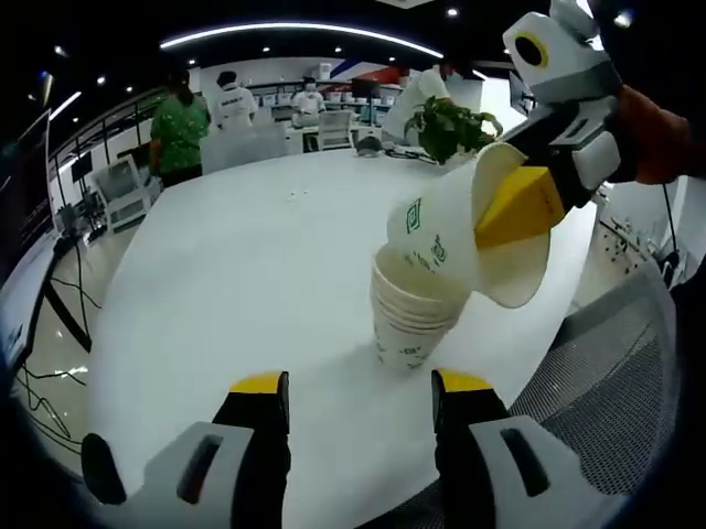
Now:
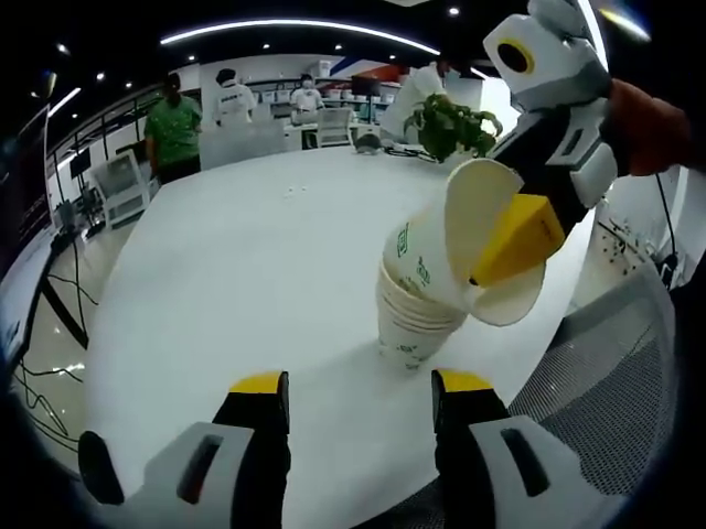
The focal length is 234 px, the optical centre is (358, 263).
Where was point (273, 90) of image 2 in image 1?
[273, 94]
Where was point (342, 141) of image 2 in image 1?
[343, 144]
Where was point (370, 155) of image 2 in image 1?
[371, 158]
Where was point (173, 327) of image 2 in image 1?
[176, 329]
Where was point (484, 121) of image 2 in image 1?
[485, 122]
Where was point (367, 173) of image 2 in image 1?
[368, 176]
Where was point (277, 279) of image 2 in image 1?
[278, 281]
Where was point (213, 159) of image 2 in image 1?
[215, 162]
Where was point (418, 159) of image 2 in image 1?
[419, 161]
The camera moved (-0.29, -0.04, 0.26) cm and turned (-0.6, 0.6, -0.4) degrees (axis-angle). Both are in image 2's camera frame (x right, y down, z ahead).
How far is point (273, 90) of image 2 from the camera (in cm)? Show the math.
Match in image 1: (273, 94)
Lens distortion: too large to triangulate
Estimated depth ≈ 328.4 cm
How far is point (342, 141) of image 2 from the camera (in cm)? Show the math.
Match in image 1: (343, 144)
Lens distortion: too large to triangulate
Estimated depth ≈ 276.0 cm
